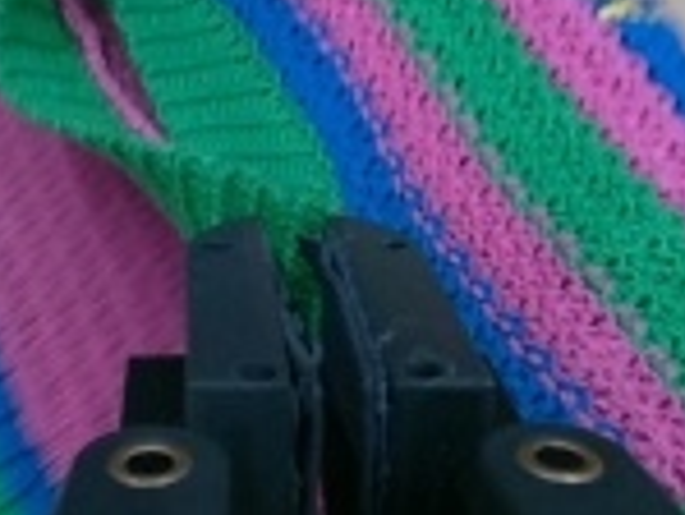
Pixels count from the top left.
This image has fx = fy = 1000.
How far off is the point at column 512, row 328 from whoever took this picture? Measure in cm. 14.7 cm
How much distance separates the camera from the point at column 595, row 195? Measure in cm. 16.5 cm
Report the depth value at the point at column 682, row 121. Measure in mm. 175 mm
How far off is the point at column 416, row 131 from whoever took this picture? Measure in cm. 17.1 cm
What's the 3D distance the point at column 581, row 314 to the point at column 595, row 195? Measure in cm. 2.5 cm
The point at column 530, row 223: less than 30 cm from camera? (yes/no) yes
